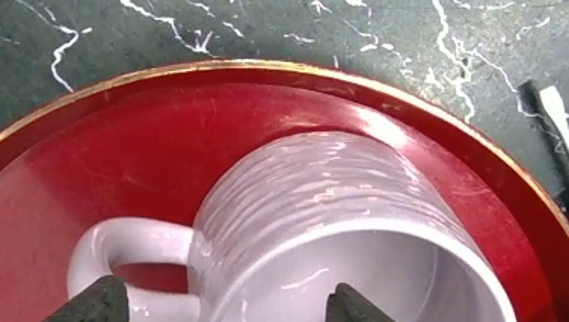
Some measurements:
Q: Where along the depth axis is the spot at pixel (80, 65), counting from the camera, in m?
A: 0.238 m
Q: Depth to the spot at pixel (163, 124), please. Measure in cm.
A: 24.1 cm
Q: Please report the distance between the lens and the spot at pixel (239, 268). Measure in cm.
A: 17.1 cm
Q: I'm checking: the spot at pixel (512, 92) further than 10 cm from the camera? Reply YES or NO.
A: YES
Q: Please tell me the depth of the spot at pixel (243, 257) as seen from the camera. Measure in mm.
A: 176 mm
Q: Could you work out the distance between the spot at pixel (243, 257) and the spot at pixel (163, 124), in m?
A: 0.084 m
